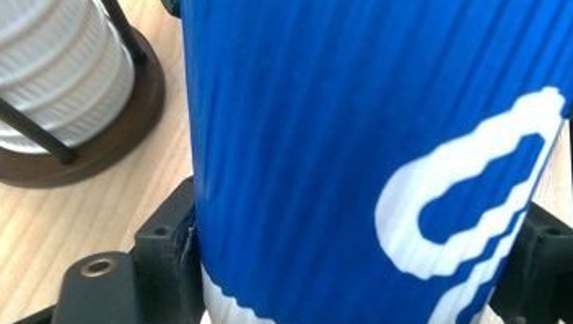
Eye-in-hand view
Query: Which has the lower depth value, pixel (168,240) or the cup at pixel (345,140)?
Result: the cup at pixel (345,140)
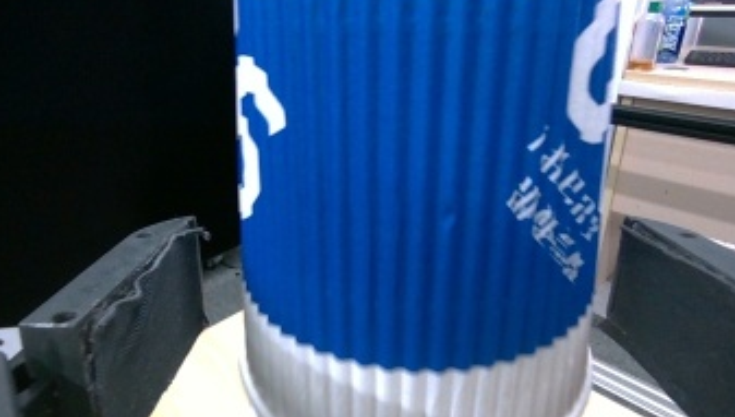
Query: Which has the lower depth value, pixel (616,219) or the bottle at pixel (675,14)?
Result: the bottle at pixel (675,14)
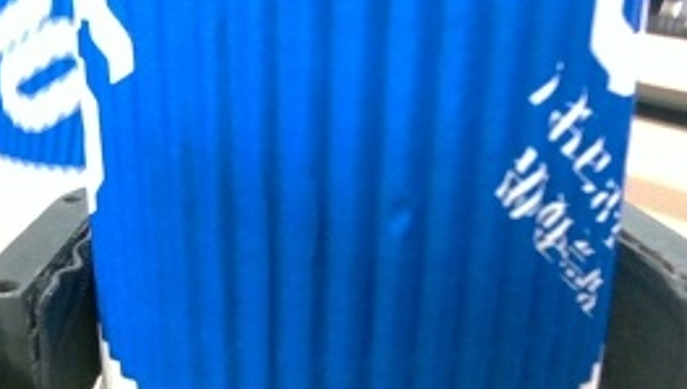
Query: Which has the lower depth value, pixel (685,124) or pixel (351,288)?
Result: pixel (351,288)
